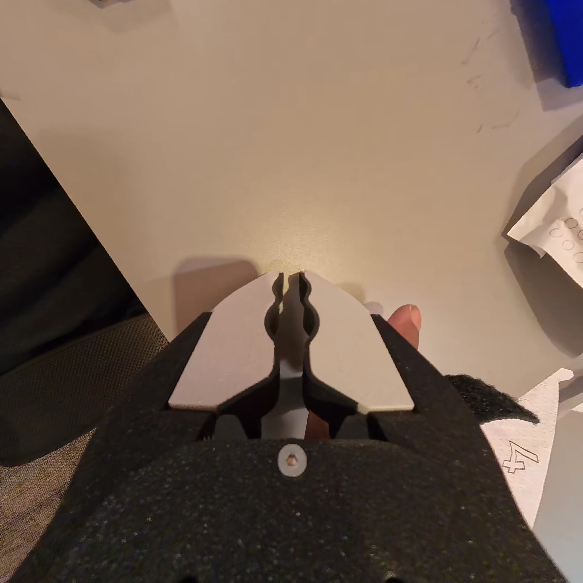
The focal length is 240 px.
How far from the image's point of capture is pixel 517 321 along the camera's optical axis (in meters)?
0.168

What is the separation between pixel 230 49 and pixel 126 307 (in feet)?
0.821

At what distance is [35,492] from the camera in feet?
2.824

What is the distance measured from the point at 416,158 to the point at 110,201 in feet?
0.592

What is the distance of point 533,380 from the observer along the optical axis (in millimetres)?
175

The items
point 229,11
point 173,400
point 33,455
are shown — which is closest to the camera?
point 173,400

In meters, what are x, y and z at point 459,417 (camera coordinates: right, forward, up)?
(0.042, 0.062, -0.032)

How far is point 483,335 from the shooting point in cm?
16.6

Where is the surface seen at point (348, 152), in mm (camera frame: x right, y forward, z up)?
(34, 146, 83)

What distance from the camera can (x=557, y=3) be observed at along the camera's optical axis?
14.0cm

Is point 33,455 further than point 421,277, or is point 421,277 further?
point 33,455

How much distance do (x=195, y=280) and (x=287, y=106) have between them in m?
0.113

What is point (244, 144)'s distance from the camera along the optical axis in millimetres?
139

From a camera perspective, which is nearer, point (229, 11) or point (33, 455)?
point (229, 11)

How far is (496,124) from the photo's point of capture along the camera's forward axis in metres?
0.154

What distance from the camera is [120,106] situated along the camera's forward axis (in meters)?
0.130

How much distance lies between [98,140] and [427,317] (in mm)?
219

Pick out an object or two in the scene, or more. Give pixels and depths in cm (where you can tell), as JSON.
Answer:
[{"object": "pale table", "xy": [284, 126], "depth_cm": 14.0}, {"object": "dark mesh chair", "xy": [63, 363]}]
